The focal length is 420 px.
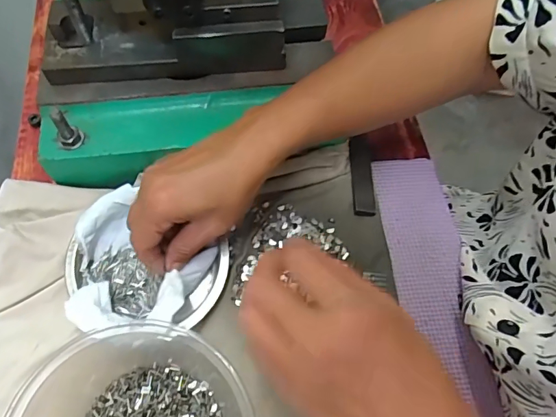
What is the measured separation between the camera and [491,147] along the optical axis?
1.435 meters

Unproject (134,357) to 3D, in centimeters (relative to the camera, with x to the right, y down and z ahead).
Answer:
(-10.6, 11.0, 30.3)

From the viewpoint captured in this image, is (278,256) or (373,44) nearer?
(278,256)

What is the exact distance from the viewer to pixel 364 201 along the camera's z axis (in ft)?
1.198

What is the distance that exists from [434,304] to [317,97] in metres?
0.190

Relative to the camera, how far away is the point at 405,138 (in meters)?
0.420

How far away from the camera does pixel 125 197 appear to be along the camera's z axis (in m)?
0.334

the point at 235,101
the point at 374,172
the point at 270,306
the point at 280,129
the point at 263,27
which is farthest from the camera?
the point at 374,172

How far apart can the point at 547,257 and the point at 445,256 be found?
0.315 ft

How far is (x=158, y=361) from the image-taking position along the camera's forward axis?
12.06 inches

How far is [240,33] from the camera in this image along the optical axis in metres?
0.320

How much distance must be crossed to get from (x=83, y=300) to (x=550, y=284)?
31.2 centimetres

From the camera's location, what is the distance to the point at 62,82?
0.336 meters

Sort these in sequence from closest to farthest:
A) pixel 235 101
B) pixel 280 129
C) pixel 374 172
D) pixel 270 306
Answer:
1. pixel 270 306
2. pixel 280 129
3. pixel 235 101
4. pixel 374 172

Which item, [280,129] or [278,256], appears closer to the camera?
[278,256]

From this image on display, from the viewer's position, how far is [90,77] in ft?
1.109

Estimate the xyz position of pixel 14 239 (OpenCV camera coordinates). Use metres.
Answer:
(-0.213, 0.025, 0.327)

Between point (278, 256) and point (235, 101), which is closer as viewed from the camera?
point (278, 256)

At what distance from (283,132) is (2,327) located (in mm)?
266

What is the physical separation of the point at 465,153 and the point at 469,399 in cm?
127.3

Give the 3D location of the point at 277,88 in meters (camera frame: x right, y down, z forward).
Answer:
(-0.001, -0.102, 0.358)

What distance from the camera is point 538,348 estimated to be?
260 millimetres

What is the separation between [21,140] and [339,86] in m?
0.310
